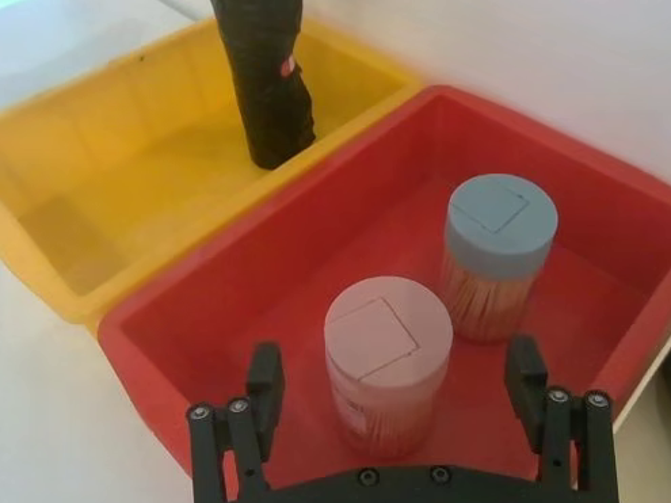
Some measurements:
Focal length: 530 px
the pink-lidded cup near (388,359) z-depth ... 19.8 cm
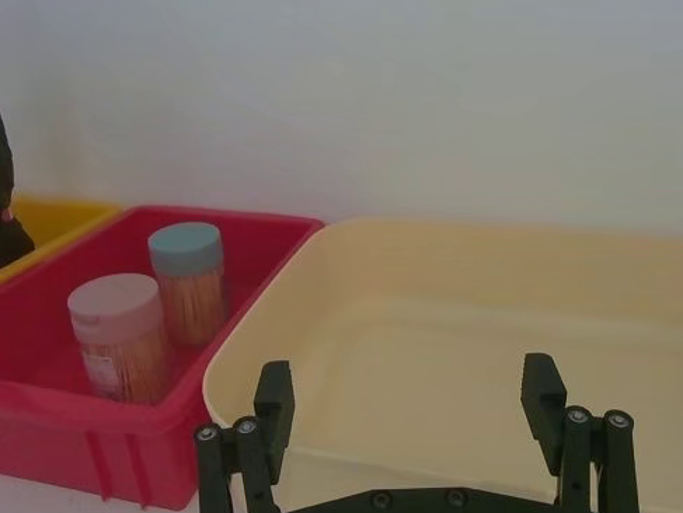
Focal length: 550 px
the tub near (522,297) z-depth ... 42.4 cm
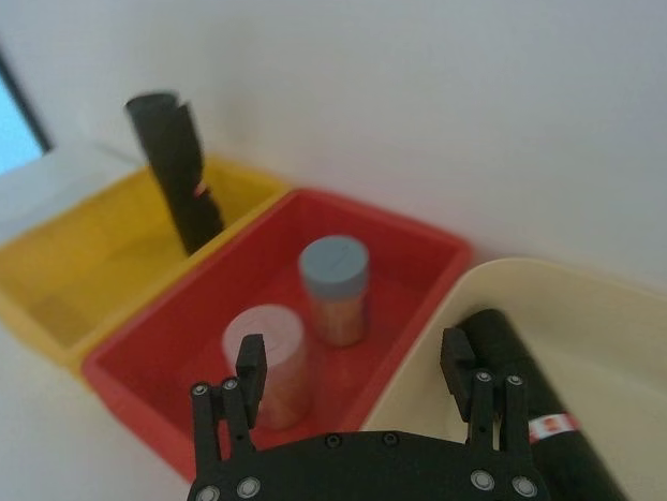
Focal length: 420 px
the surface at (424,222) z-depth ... 37.0 cm
